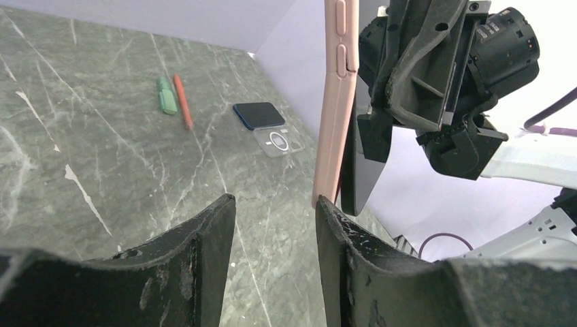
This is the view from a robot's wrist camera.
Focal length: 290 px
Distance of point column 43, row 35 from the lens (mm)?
~425 mm
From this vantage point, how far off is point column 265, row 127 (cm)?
~68.1 cm
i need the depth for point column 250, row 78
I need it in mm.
~790 mm
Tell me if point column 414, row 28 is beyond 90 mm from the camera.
Yes
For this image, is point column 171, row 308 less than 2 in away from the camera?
No
